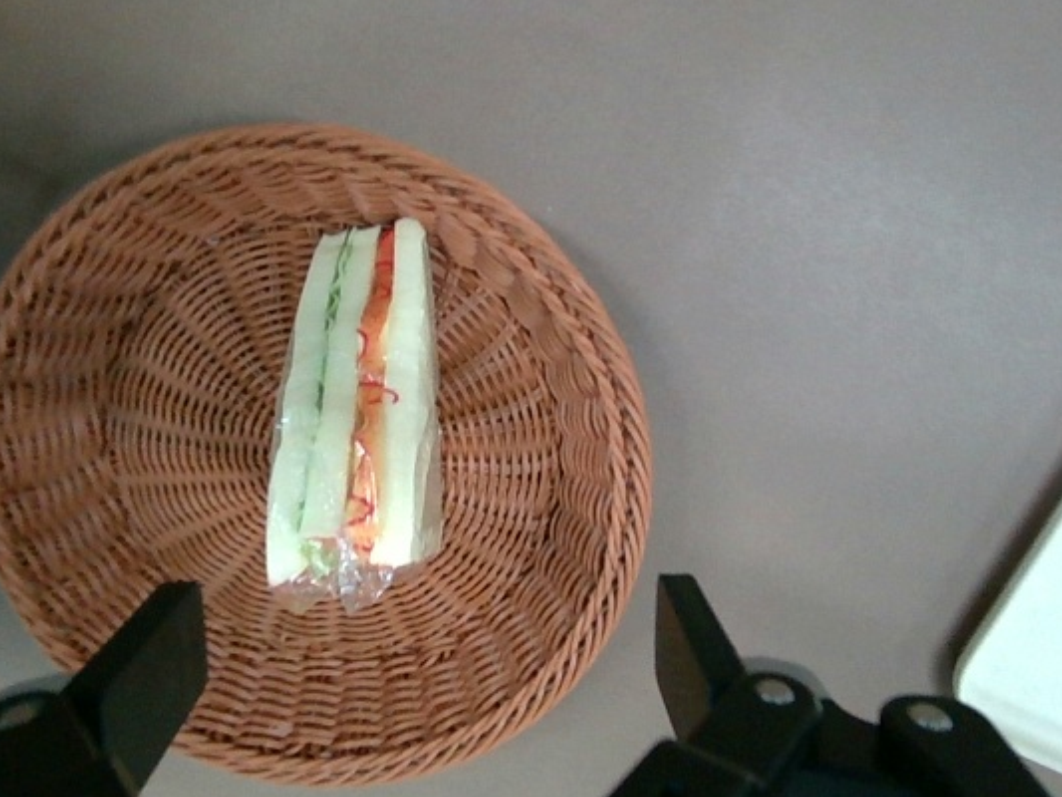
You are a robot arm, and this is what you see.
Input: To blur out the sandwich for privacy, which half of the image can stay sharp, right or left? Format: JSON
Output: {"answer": "right"}
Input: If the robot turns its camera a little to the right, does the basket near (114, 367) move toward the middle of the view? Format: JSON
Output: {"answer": "no"}
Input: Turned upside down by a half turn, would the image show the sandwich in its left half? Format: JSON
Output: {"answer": "no"}
